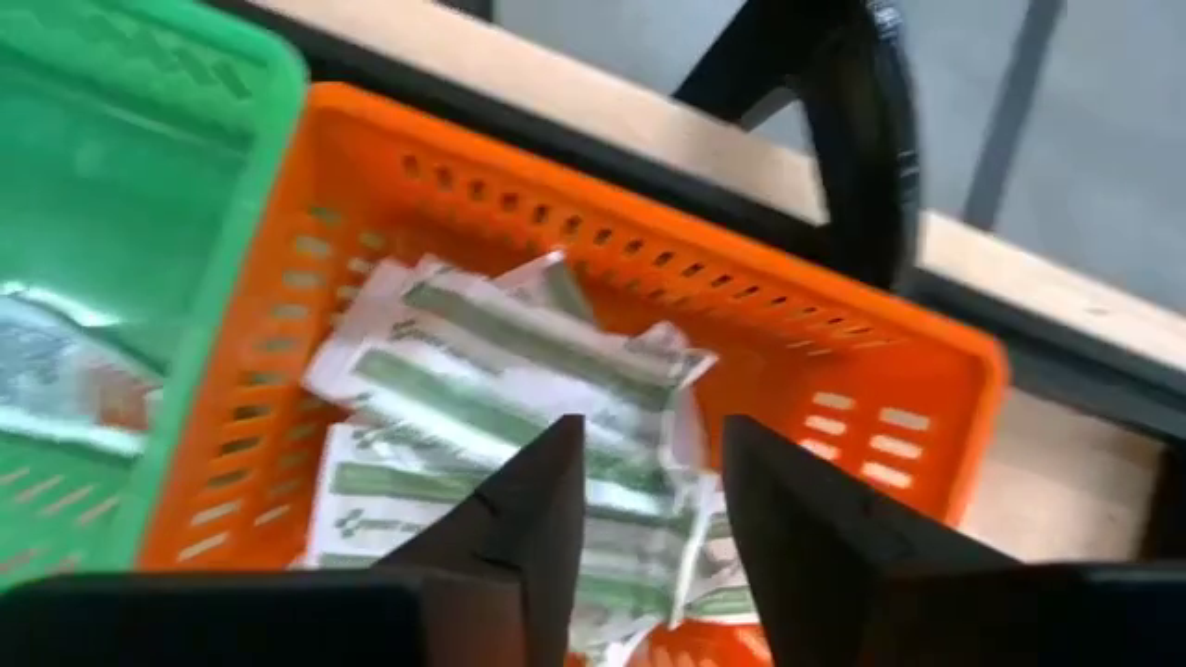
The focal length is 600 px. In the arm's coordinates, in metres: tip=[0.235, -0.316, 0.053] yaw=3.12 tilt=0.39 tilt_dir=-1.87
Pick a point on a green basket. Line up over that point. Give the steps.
Green basket: pixel (154, 89)
Spot straight below the gripper: (631, 413)
Error right in the image ≈ -0.107 m
Error up in the image ≈ 0.073 m
Image right, in the arm's axes = (cos(yaw), sin(yaw)) = (cos(3.12), sin(3.12)) = (-1.000, 0.022)
Image up, in the arm's axes = (-sin(yaw), cos(yaw)) = (-0.022, -1.000)
Move = error right × image right + error up × image up = -0.107 × (-1.000, 0.022) + 0.073 × (-0.022, -1.000) = (0.105, -0.075) m
Target = tip + move = (0.235, -0.316) + (0.105, -0.075) = (0.340, -0.391) m
Length of the move = √(0.105² + (-0.075)²) = 0.129 m
Lined up to begin with (within 0.02 m)? 0.129 ≥ 0.02, so no
